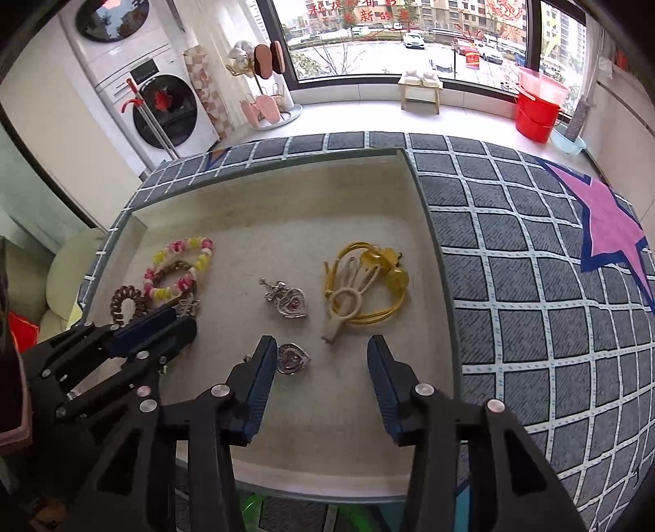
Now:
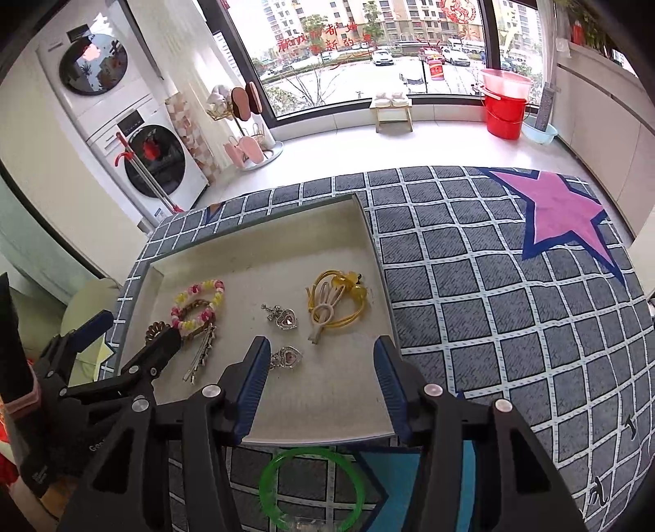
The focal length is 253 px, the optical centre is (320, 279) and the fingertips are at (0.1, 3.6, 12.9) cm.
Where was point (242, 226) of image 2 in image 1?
[248, 172]
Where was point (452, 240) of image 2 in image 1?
[511, 231]
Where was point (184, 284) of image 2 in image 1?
[167, 240]
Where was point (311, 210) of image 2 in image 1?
[338, 160]
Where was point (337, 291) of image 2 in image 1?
[368, 273]
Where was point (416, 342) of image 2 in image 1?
[465, 358]
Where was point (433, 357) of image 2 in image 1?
[483, 380]
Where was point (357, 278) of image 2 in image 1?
[396, 259]
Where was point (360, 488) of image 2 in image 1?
out of view
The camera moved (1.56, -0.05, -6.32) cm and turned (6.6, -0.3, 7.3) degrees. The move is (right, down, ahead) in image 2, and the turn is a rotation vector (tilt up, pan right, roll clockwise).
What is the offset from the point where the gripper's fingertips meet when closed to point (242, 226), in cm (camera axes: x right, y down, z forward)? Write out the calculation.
Same point in image 1: (248, 172)
Lens distortion: too large to triangulate
Estimated depth: about 26.3 cm
Right of the camera: about -8.6 cm
Down from the camera: about -5.8 cm
Offset = (right, down, depth) - fingertips = (-8.6, -5.8, 26.3) - (0.1, 3.6, 12.9) = (-8.7, -9.4, 13.4) cm
Would the fingertips close on that exact spot? no
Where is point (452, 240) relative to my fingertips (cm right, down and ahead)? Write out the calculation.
Same point in image 1: (511, 231)
Lens distortion: too large to triangulate
Estimated depth: about 21.5 cm
Right of the camera: about 12.6 cm
Down from the camera: about -3.7 cm
Offset = (right, down, depth) - fingertips = (12.6, -3.7, 21.5) - (0.1, 3.6, 12.9) = (12.5, -7.3, 8.6) cm
Would the fingertips close on that exact spot? no
